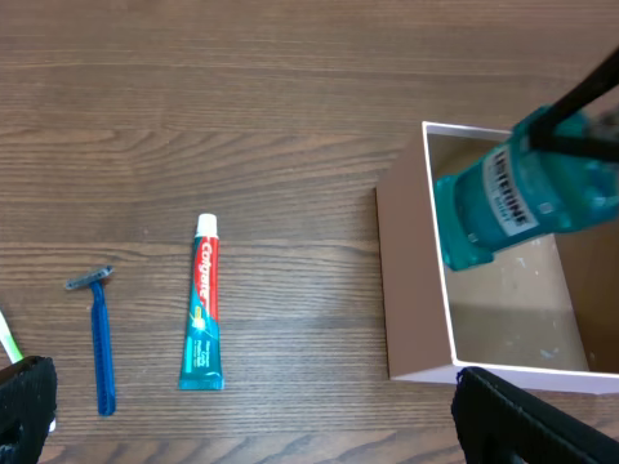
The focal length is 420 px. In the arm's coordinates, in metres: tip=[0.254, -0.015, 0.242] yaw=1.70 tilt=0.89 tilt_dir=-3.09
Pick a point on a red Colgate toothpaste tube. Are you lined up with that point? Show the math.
Red Colgate toothpaste tube: at (201, 373)
Where the gripper would land, going straight down: (216, 411)
Offset right in the picture ≈ -0.013 m
Offset up in the picture ≈ 0.027 m
Picture right, in the arm's axes = (cos(yaw), sin(yaw)) = (cos(1.70), sin(1.70)) = (-0.129, 0.992)
Picture up, in the arm's axes = (-sin(yaw), cos(yaw)) = (-0.992, -0.129)
Move = offset right * picture right + offset up * picture up = -0.013 * (-0.129, 0.992) + 0.027 * (-0.992, -0.129) = (-0.025, -0.016) m
Target = tip + move = (0.254, -0.015) + (-0.025, -0.016) = (0.229, -0.031) m
Distance to move = sqrt((-0.025)^2 + (-0.016)^2) = 0.030 m
Lined up (within 0.02 m)? 0.030 >= 0.02, so no
